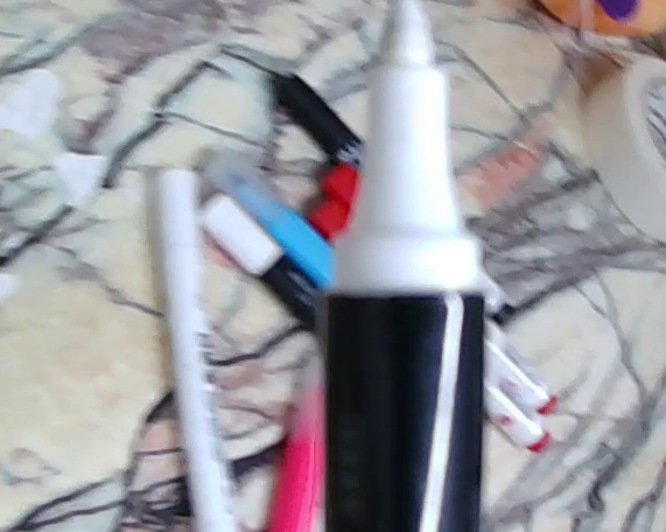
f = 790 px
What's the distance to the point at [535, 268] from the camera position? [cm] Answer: Close to 38.3cm.
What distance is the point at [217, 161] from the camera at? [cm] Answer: Looks like 30.8cm.
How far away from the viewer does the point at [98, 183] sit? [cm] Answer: The depth is 28.6cm.
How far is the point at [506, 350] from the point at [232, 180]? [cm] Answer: roughly 13.9cm
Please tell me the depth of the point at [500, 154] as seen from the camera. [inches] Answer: It's roughly 15.7in from the lens.
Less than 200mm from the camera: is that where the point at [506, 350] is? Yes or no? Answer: No.
